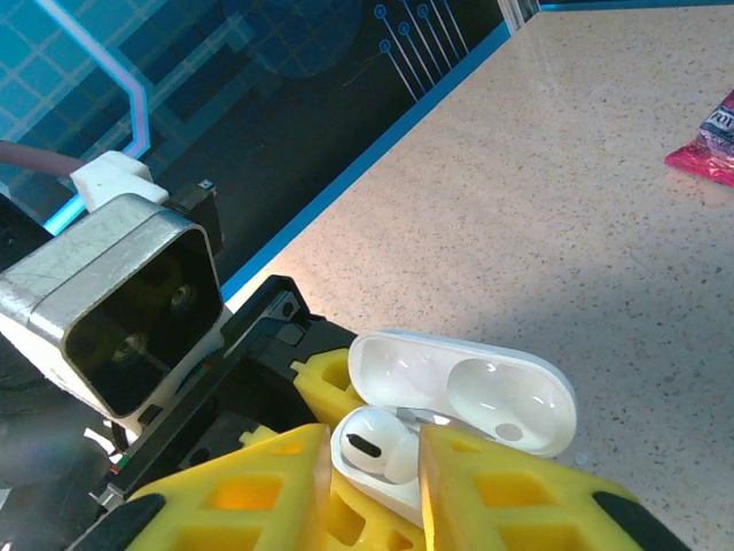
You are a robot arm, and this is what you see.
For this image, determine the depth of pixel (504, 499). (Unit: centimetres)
7.2 cm.
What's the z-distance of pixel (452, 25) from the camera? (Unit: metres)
0.664 m.
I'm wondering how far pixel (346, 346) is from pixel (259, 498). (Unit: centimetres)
7.7 cm.
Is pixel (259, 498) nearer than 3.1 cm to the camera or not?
No.
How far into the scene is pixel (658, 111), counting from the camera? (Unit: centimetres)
40.0 cm.
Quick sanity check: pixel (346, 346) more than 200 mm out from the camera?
No.
